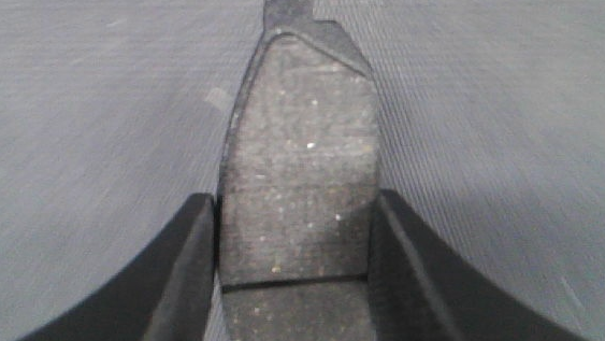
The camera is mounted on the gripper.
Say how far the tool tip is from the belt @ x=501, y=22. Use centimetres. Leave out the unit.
9.5
